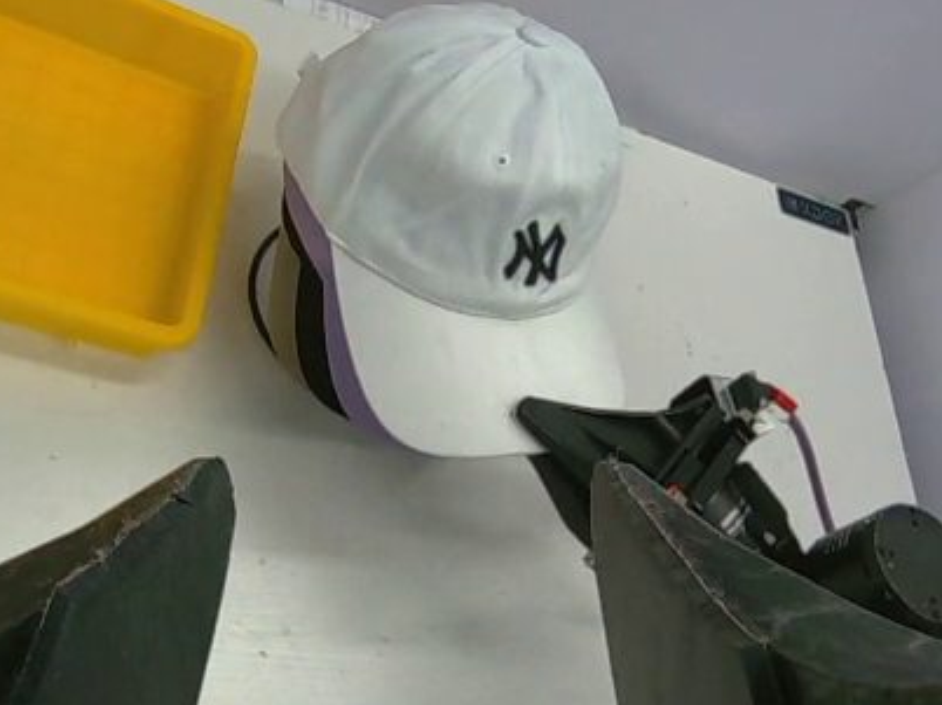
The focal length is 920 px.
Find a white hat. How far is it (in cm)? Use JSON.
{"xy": [451, 146], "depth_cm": 44.4}
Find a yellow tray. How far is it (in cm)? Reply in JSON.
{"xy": [24, 122], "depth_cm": 60.2}
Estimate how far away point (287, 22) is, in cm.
74.8
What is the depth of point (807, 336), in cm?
92.1
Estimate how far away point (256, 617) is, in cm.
56.1
